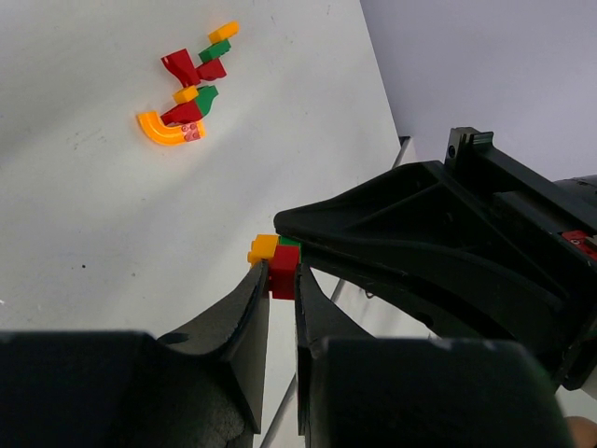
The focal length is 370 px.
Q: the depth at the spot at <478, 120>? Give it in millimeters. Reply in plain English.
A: That's 739 millimeters.
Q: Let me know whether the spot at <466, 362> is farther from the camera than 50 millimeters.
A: no
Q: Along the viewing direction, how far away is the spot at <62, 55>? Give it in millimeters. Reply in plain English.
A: It's about 258 millimeters away.
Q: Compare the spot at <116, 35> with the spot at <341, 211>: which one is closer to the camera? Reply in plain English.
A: Looks like the spot at <341, 211>.
